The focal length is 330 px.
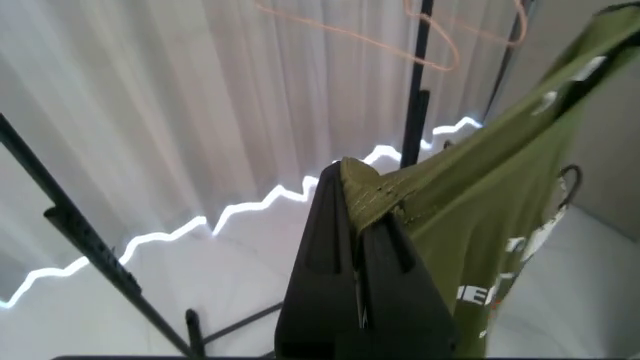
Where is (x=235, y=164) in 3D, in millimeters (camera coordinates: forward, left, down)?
(1399, 343, -70)

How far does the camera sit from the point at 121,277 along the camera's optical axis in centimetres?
67.5

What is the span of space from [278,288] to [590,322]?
105.8cm

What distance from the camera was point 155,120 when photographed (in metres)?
1.13

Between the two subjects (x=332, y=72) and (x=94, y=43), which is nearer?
(x=94, y=43)

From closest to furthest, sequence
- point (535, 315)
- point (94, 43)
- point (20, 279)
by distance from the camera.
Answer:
point (94, 43), point (535, 315), point (20, 279)

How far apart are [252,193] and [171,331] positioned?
76.7 centimetres

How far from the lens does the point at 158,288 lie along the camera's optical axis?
4.157 ft

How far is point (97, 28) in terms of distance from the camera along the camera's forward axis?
0.91m

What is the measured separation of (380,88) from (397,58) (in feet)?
0.48

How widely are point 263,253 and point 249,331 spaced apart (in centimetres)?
32.6

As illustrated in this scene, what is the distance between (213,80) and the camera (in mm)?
1146

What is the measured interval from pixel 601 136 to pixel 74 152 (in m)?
1.95

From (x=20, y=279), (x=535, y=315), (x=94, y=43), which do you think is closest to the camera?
(x=94, y=43)

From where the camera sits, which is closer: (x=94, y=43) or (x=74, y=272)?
(x=94, y=43)

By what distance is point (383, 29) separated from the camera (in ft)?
4.36

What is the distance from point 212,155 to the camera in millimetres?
1338

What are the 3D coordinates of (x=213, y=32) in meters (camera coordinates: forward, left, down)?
(1.048, 0.329, -0.479)

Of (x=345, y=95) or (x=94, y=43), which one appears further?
(x=345, y=95)

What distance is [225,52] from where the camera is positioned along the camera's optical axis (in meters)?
1.11

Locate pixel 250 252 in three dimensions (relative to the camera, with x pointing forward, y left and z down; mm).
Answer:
(1370, 273, 302)

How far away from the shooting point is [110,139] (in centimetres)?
110.7

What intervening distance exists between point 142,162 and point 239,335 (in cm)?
71.8
